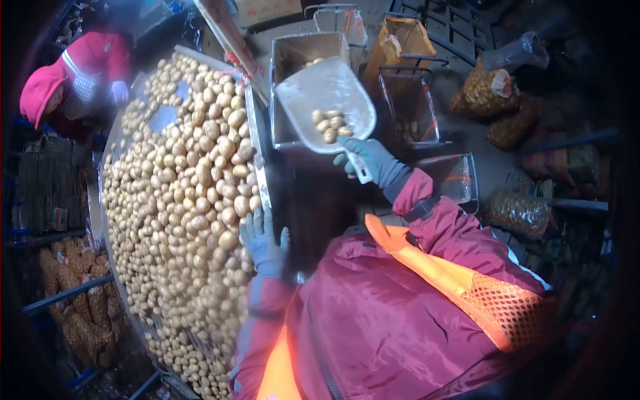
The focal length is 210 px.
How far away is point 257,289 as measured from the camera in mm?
403

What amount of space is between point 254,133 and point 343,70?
301mm

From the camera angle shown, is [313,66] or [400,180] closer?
[400,180]

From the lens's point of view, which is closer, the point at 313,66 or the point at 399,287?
the point at 399,287

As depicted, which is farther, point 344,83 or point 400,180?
point 344,83

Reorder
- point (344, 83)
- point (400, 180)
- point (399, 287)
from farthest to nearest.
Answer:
point (344, 83) > point (400, 180) > point (399, 287)

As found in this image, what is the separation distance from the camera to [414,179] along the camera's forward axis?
0.342 meters

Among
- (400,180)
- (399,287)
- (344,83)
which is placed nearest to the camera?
(399,287)

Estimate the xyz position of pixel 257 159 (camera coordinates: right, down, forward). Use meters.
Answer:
(-0.151, -0.092, 0.543)

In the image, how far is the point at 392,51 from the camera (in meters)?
0.653

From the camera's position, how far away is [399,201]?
36.7 cm

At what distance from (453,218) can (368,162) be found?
0.653ft

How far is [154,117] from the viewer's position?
2.152 ft

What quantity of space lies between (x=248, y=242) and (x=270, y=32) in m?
1.744

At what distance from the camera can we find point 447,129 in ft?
3.929

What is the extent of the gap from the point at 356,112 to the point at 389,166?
17.5 centimetres

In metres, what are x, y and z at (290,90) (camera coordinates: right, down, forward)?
(-0.060, -0.269, 0.492)

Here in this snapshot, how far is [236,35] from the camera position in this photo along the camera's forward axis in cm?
36.6

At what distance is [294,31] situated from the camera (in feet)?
4.405

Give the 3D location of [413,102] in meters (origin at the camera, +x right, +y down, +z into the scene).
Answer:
(0.502, -0.453, 0.860)

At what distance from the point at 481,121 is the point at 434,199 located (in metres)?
1.461

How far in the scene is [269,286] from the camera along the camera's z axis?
0.412 metres

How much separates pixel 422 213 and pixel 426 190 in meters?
0.044
